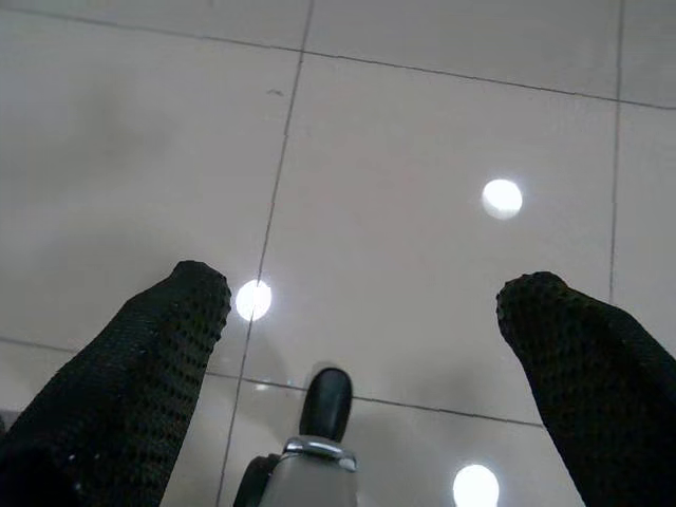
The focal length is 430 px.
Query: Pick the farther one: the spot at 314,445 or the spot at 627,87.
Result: The spot at 627,87.
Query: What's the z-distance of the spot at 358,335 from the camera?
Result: 61.9 cm.
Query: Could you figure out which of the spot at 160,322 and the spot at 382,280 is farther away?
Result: The spot at 382,280.
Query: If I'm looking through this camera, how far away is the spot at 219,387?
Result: 60.3 cm.
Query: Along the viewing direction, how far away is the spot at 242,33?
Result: 69.2 cm.
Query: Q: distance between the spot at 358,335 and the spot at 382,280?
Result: 8.8 cm.
